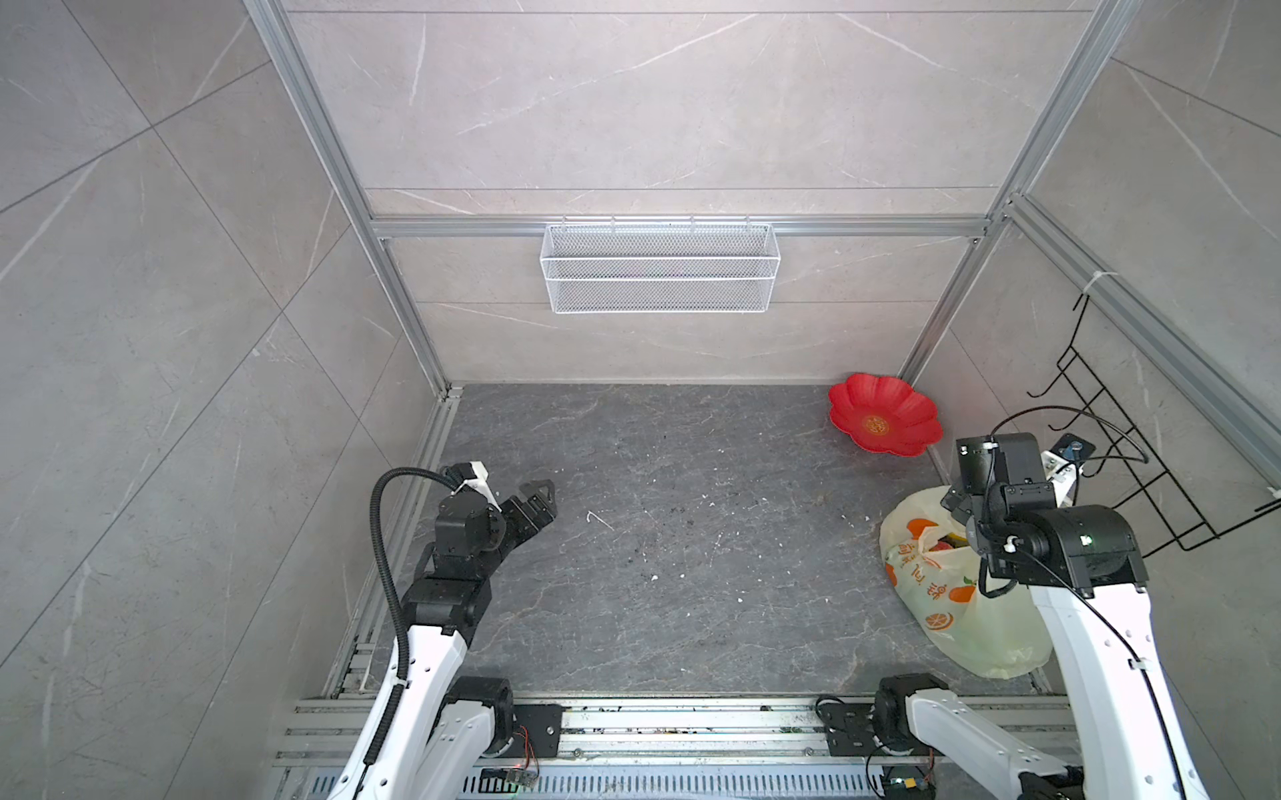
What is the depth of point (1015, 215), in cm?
87.4
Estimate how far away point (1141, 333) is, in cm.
64.9
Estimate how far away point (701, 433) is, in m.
1.13
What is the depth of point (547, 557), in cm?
93.8
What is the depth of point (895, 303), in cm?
109.6
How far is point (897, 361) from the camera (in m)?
1.23
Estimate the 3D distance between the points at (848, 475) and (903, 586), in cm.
27.3
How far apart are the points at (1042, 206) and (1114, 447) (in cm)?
44.2
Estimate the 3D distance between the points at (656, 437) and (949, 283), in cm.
71.9
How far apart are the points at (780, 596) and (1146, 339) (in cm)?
64.8
